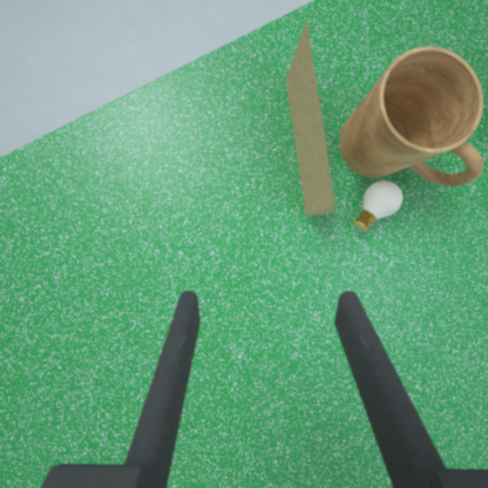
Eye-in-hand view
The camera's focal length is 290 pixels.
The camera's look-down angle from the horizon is 86 deg.
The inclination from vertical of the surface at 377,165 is 2 deg.
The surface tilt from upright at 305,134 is 0 deg.
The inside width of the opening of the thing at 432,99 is 3 inches.
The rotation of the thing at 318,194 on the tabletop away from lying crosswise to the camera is 82 deg.
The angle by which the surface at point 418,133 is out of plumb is 2 deg.
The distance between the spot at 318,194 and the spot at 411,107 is 5 inches.
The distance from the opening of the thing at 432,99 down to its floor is 3 inches.
